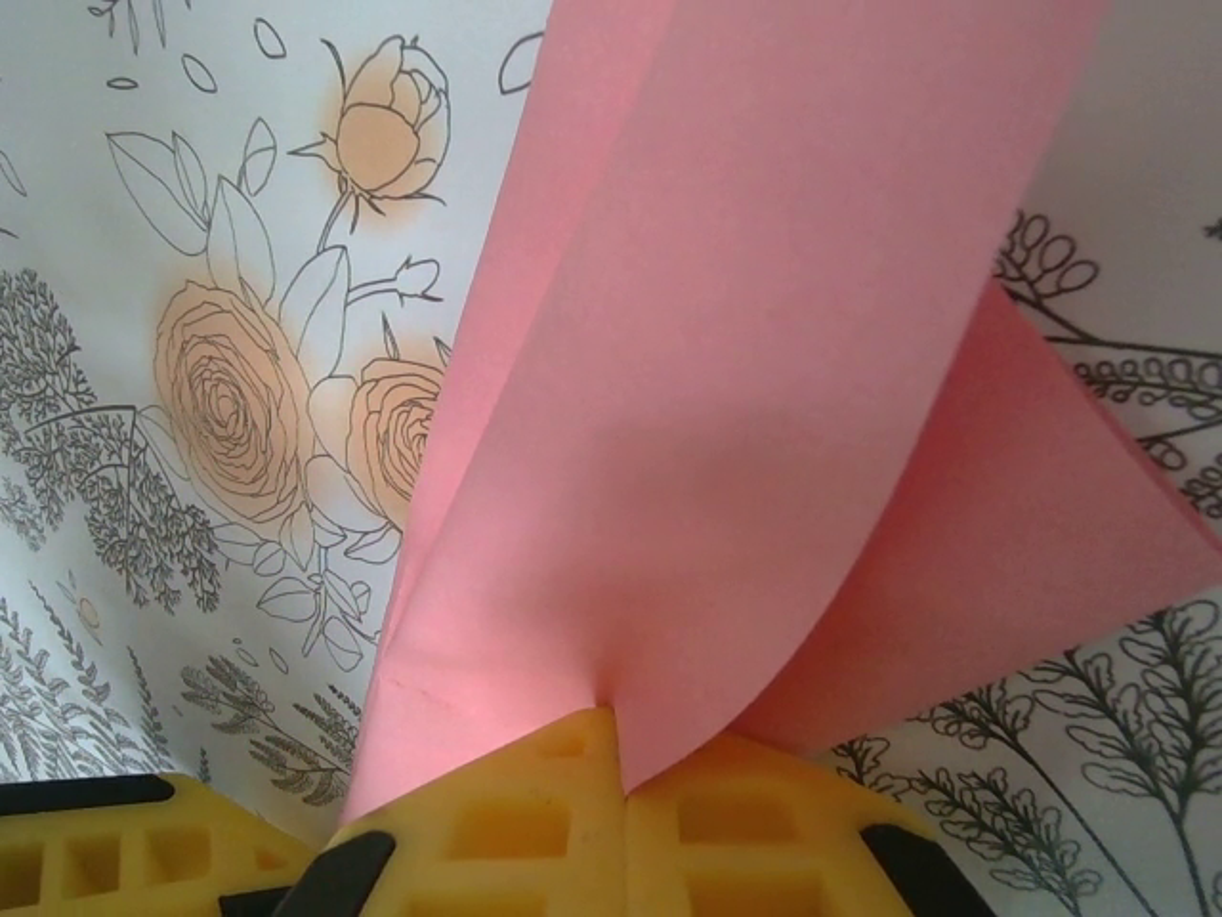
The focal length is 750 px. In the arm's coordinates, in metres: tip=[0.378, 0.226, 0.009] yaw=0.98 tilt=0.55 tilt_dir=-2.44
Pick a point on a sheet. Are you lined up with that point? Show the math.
Sheet: at (764, 383)
Where the gripper would land: (629, 738)
Offset right in the picture ≈ 0.018 m
Offset up in the picture ≈ 0.048 m
Picture right, in the arm's axes = (cos(yaw), sin(yaw)) = (cos(0.98), sin(0.98)) = (0.557, 0.830)
Picture up, in the arm's axes = (-sin(yaw), cos(yaw)) = (-0.830, 0.557)
Move = offset right · picture right + offset up · picture up = 0.018 · (0.557, 0.830) + 0.048 · (-0.830, 0.557) = (-0.030, 0.042) m
Goal = tip + move = (0.378, 0.226) + (-0.030, 0.042) = (0.348, 0.268) m
Distance to move = √((-0.030)² + 0.042²) = 0.052 m
Lined up (within 0.02 m)? 0.052 ≥ 0.02, so no
